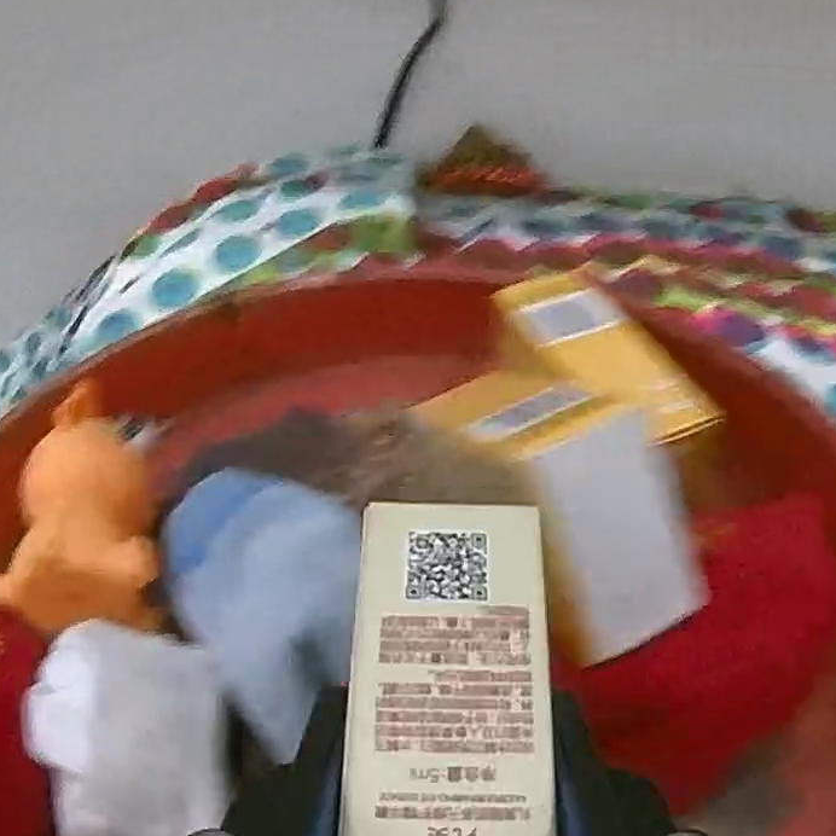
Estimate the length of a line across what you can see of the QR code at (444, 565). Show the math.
Physical span ≈ 1.3 cm
Endpoints: (406, 565), (489, 567)
Span in the image = √((489 − 406)² + (567 − 565)²) = 83 px
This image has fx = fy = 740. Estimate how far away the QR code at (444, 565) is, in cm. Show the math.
Distance = focal length × physical span ÷ span in the image = 740 × 1.3 ÷ 83 = 11.6 cm
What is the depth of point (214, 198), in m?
0.377
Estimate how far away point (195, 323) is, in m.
0.271
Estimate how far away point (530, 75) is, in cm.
36.9
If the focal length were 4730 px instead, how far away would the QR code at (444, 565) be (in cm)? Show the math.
Distance = focal length × physical span ÷ span in the image = 4730 × 1.3 ÷ 83 = 74.1 cm
